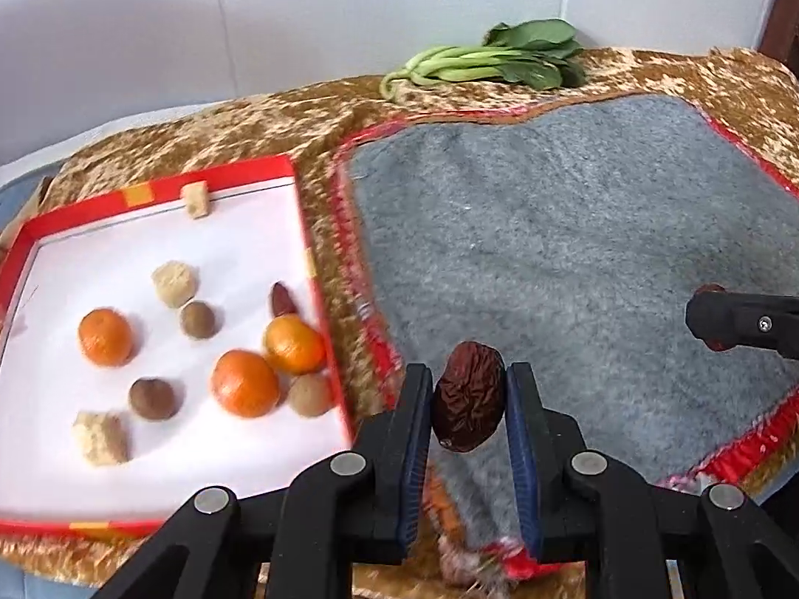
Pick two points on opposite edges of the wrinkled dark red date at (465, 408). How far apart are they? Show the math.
Real size: about 3.0 cm
Opposite edges: (452, 450), (487, 346)
Size in pixels = sqrt((487 - 452)^2 + (450 - 346)^2) = 110 px
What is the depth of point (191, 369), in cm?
21.3
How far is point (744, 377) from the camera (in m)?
0.222
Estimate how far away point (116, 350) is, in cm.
19.6
